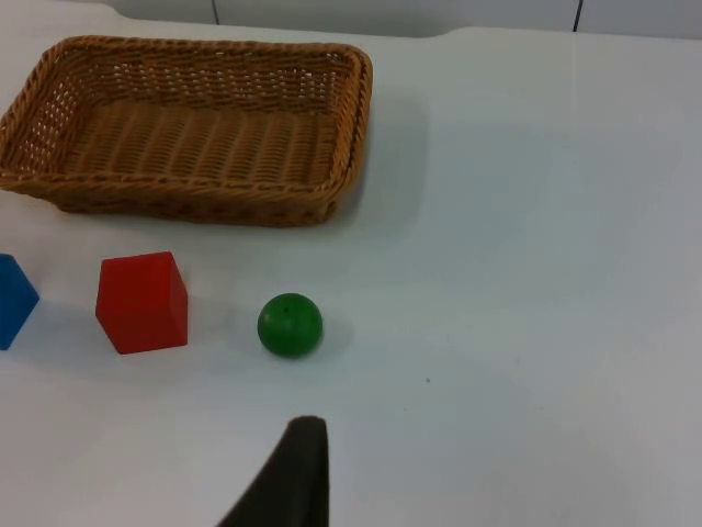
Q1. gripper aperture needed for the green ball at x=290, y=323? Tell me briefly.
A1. Something like 1.7in.

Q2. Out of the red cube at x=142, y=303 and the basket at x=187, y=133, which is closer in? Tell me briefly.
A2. It's the red cube.

